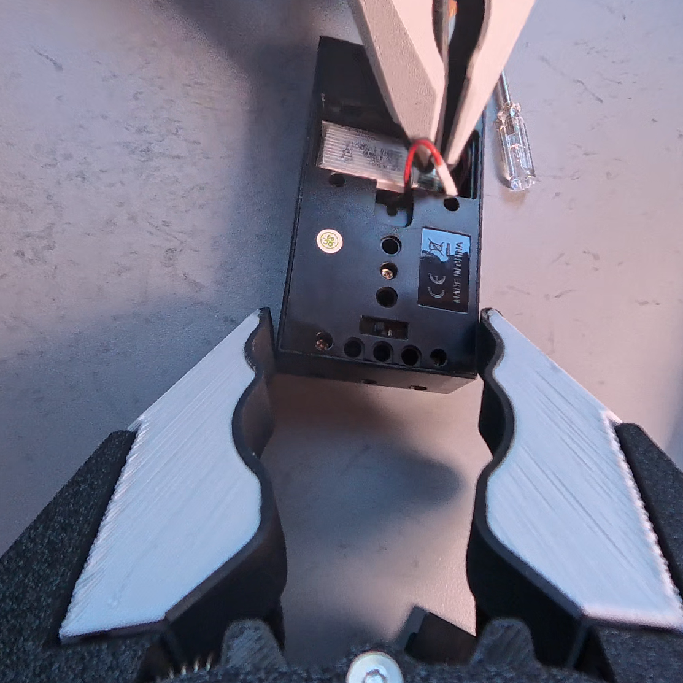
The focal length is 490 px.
distance from camera to the surface at (175,482) (inches): 3
the surface at (428,528) z-depth (inches): 6
depth of the surface at (20,194) (inches): 6
